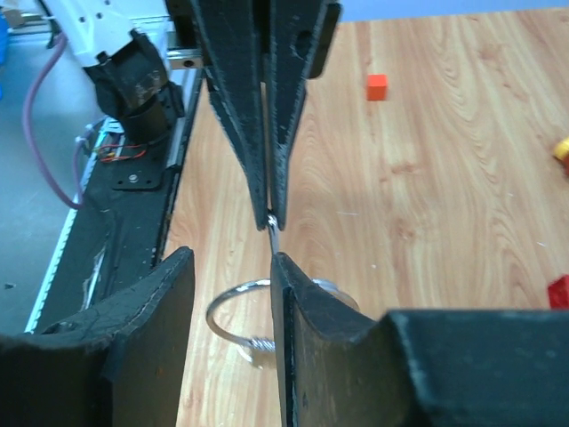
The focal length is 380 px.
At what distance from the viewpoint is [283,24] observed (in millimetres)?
130

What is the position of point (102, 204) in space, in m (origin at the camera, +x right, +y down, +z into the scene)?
(-0.238, -0.012, 0.476)

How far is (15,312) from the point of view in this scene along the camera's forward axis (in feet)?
1.317

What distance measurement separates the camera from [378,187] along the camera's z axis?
0.474 metres

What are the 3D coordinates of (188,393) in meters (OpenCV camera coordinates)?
(-0.092, 0.172, 0.356)

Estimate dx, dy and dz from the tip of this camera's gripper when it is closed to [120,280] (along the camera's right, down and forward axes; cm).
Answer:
(-16.7, 6.0, 27.2)

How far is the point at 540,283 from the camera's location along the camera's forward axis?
1.320 ft

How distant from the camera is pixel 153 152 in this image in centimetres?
51.1

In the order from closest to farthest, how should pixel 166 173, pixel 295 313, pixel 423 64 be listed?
1. pixel 295 313
2. pixel 166 173
3. pixel 423 64

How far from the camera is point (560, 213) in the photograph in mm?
444

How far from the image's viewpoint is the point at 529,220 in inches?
17.36

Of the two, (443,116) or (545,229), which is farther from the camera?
(443,116)

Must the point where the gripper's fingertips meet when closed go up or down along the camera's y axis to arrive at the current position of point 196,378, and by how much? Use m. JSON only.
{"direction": "down", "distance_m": 0.143}

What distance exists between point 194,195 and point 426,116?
1.077ft

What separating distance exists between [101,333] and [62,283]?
1.382 ft

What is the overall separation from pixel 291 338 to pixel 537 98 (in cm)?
59.2

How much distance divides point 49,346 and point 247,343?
0.349 metres

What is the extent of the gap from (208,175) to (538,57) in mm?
505

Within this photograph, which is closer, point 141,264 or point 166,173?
point 141,264

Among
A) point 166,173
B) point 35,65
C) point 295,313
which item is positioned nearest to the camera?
point 295,313

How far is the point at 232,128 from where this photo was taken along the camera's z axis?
181mm

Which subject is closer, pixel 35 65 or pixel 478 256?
pixel 478 256

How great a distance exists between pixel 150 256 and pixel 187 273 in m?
0.329

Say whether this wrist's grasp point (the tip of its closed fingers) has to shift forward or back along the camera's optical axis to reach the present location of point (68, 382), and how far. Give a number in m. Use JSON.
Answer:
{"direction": "back", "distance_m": 0.100}

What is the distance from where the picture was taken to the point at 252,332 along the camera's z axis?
0.385 m

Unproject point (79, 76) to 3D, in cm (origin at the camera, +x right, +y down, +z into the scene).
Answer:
(-35.5, -23.7, 62.3)

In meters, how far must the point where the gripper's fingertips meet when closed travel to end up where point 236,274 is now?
0.278
